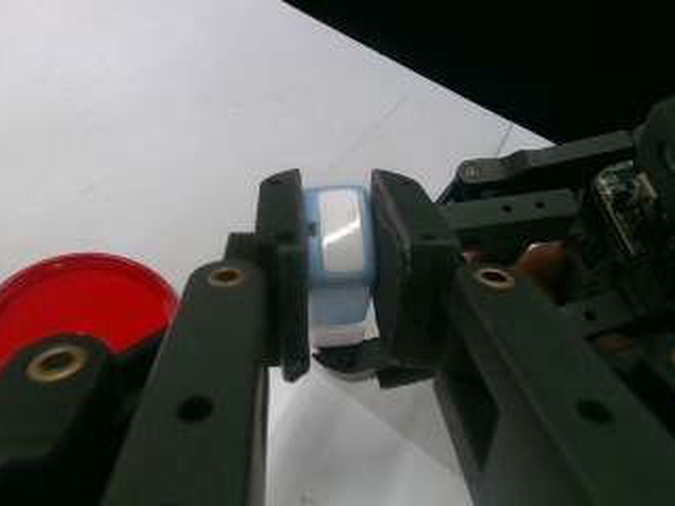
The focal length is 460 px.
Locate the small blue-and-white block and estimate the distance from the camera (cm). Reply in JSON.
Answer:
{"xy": [336, 262], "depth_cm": 9.9}

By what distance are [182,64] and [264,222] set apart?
309 mm

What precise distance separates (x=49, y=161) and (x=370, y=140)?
220 millimetres

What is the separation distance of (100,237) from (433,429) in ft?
0.592

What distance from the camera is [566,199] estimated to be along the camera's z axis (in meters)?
0.147

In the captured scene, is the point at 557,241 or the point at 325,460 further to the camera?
the point at 325,460

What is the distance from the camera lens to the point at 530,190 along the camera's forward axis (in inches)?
6.24

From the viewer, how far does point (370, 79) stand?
42.2 cm

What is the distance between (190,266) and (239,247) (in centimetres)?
13.8

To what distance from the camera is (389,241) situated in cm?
9.3

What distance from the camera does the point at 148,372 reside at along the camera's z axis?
7.4 centimetres

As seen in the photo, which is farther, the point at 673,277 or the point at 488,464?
the point at 673,277

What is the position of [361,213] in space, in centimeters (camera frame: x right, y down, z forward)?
(0.5, -0.9, 10.4)

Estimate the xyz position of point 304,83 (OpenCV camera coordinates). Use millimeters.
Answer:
(-28, -144, 384)

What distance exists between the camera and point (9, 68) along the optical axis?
0.276 meters

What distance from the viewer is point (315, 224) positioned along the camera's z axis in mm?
103

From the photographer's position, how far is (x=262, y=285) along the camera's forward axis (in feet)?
0.251
